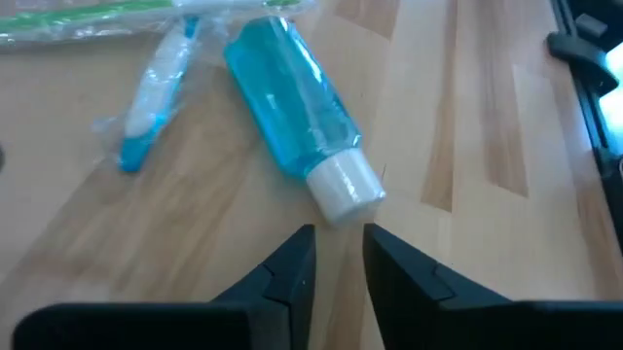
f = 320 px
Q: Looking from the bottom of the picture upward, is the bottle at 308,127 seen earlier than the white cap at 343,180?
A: no
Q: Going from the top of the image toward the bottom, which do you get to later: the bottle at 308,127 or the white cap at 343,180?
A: the white cap
